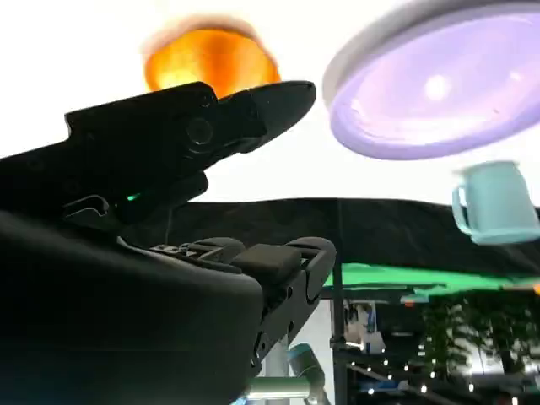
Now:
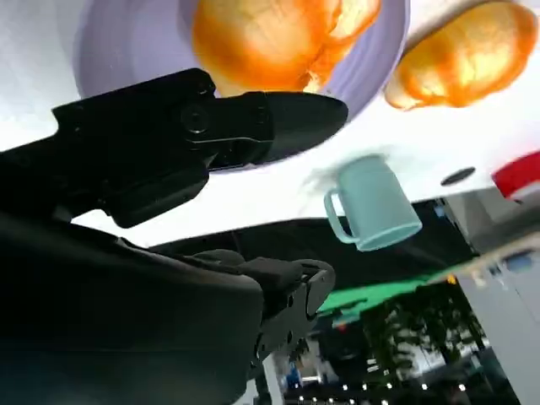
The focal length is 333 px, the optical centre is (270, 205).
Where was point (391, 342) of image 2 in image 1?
[448, 334]
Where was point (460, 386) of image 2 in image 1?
[513, 399]
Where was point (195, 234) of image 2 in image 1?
[326, 195]
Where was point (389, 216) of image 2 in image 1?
[511, 218]
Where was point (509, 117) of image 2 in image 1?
out of view
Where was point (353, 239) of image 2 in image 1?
[471, 231]
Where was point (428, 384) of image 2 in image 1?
[475, 386]
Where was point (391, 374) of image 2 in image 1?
[439, 363]
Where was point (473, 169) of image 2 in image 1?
out of view
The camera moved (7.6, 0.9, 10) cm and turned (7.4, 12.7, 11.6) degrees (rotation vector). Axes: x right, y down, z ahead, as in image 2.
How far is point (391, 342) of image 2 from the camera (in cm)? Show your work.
Match in image 1: (448, 334)
Lens distortion: small
Corrected for the turn = (448, 334) rotated by (-7.4, -12.7, -11.6) degrees = (393, 340)
Disparity in x = 393 - 391 = 2 px, too small to triangulate
Depth by eye ≈ 389.3 cm
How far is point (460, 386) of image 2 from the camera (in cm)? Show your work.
Match in image 1: (513, 399)
Lens distortion: small
Corrected for the turn = (513, 399) rotated by (-7.4, -12.7, -11.6) degrees = (461, 385)
Disparity in x = 461 - 460 = 1 px, too small to triangulate
Depth by eye ≈ 384.1 cm
